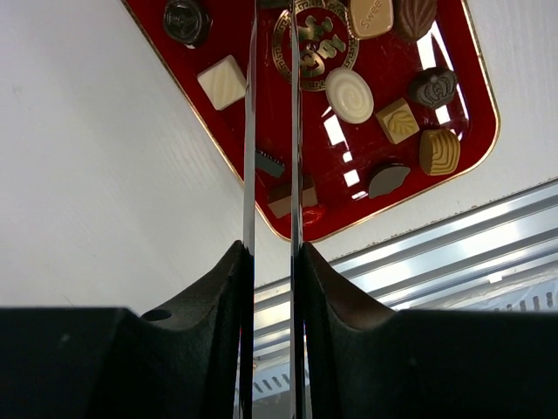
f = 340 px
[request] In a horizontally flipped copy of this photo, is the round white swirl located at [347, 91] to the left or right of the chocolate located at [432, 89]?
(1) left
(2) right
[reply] (2) right
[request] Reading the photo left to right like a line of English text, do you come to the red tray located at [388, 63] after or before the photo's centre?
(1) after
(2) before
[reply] (1) after
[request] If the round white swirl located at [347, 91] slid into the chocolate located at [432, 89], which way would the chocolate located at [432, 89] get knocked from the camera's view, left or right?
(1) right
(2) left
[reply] (1) right
